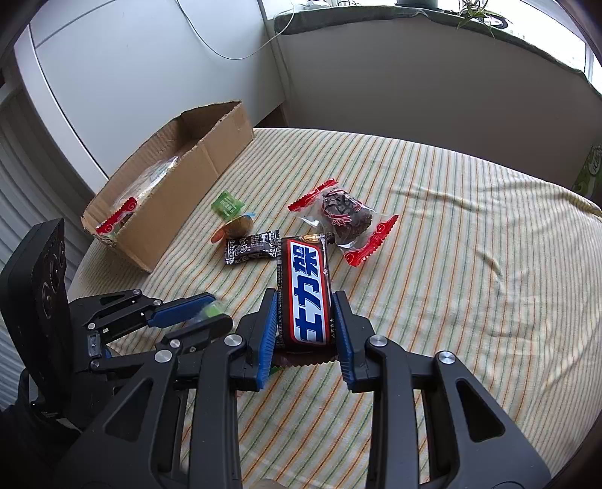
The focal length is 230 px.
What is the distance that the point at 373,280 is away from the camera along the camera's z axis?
0.169m

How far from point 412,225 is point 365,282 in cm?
6.9

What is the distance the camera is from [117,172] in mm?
270

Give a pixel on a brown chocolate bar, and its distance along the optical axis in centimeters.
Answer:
(306, 286), 11.4 centimeters

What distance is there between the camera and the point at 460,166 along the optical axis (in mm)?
215

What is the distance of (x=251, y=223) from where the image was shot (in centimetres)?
21.1

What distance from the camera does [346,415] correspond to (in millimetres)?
114

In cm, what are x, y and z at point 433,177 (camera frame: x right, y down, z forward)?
(14.0, -6.5, 21.4)

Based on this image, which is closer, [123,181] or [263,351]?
[263,351]

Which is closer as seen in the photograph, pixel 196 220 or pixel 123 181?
pixel 196 220

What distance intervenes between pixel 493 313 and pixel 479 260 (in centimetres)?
4.9

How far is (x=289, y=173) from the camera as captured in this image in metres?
0.258

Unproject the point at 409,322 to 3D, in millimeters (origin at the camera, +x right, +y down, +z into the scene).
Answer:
(76, 59, 143)

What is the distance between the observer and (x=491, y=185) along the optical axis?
19.0cm

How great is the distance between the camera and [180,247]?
0.227 m

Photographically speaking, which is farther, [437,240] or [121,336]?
[437,240]

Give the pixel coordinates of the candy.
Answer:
[211, 310]

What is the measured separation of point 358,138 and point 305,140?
70mm

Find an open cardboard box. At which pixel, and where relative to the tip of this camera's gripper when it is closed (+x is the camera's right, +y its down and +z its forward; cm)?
[181,188], offset (-13.3, -9.0, 9.7)

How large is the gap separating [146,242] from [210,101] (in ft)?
1.448
